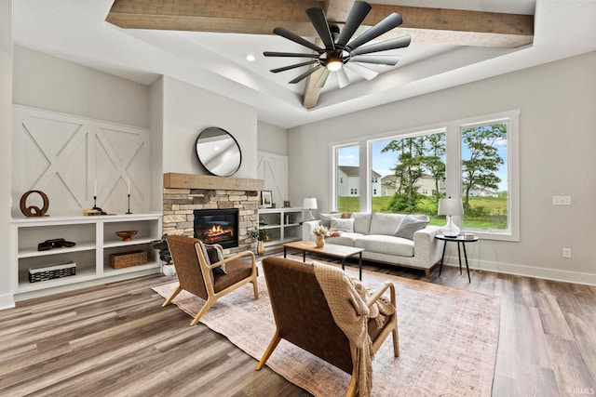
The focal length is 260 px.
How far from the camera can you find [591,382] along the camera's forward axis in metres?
1.69

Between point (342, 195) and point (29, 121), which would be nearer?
point (29, 121)

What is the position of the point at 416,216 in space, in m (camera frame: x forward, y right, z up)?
(4.70, 2.15, -0.32)

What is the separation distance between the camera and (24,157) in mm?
3395

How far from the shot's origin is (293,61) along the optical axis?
4.37 m

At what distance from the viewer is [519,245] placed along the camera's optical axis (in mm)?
4023

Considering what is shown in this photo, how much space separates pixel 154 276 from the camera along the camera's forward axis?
13.0ft

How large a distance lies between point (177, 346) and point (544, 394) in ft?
8.39

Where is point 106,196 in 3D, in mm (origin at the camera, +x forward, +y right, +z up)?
(4086, -3019, 29)

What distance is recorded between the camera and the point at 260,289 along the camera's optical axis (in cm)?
337

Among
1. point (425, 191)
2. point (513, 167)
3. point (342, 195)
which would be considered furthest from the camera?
point (342, 195)

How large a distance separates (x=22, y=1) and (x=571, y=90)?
6.72 metres

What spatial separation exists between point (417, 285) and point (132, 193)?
4671mm

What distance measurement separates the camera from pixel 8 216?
9.18 ft

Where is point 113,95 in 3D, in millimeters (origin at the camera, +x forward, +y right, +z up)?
(4195, -2994, 1674)

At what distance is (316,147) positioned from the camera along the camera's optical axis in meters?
6.71

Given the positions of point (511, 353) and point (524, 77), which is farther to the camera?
point (524, 77)

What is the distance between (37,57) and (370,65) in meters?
4.94

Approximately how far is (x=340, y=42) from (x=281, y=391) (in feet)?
10.0

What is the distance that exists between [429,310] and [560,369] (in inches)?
41.0

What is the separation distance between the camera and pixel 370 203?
18.9 feet

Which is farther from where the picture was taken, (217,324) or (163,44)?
(163,44)

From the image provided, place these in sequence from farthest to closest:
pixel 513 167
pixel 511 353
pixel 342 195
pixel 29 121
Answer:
1. pixel 342 195
2. pixel 513 167
3. pixel 29 121
4. pixel 511 353
